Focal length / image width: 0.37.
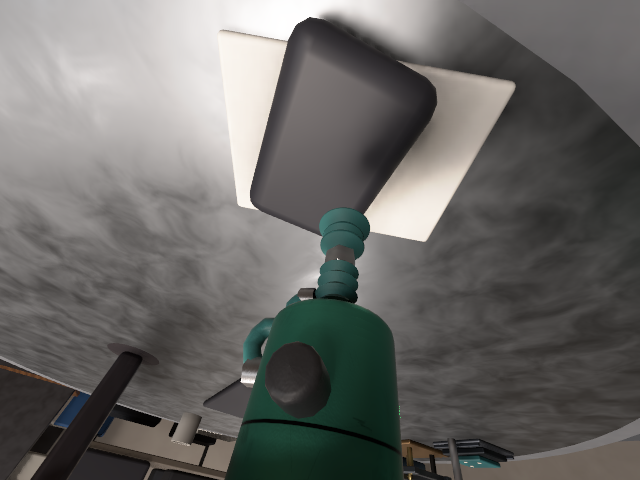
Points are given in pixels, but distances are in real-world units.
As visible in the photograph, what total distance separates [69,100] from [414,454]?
118.6 cm

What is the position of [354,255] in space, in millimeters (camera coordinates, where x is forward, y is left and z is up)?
(114, -16, -7)

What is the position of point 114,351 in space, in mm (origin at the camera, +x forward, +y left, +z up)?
(611, 497, -270)

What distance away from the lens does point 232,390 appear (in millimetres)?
627

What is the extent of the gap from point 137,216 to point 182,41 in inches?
7.49

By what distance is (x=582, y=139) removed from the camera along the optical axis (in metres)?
0.17

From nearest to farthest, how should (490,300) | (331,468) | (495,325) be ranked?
1. (331,468)
2. (490,300)
3. (495,325)

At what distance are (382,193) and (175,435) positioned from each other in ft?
4.05

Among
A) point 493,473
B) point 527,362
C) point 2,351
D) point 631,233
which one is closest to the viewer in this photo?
point 631,233

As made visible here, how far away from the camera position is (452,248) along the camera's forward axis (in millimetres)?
243

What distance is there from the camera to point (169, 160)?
22.2 centimetres

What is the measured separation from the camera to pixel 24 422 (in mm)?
1850

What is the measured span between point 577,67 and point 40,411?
320.1 centimetres

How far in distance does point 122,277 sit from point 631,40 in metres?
0.53

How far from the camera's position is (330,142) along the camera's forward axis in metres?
0.15

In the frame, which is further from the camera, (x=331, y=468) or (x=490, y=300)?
(x=490, y=300)

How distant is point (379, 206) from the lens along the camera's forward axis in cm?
21.3

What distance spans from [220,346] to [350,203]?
1.465 ft

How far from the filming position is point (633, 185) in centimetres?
18.0

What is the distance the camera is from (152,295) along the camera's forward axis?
0.39 m

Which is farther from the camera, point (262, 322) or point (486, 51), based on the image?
point (486, 51)

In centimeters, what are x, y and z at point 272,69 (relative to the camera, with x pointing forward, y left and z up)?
(15.7, 2.9, 10.6)

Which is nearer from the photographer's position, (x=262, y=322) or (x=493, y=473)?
(x=262, y=322)
